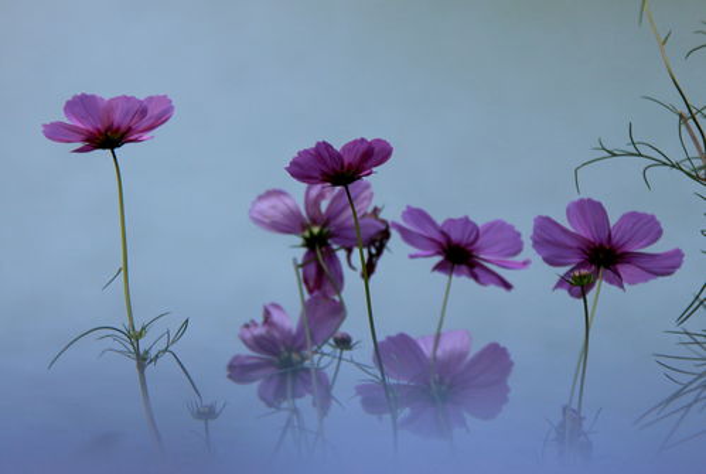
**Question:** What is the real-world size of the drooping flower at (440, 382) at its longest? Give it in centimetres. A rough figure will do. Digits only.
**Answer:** 7

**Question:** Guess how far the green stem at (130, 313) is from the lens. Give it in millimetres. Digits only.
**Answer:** 624

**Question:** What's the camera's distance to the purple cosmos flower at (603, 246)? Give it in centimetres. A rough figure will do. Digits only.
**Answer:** 65

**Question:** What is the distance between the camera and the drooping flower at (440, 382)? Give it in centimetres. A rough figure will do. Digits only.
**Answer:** 59

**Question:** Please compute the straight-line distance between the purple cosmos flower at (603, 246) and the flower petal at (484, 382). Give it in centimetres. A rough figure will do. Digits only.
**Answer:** 10

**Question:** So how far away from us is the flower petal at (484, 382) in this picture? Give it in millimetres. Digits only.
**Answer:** 607

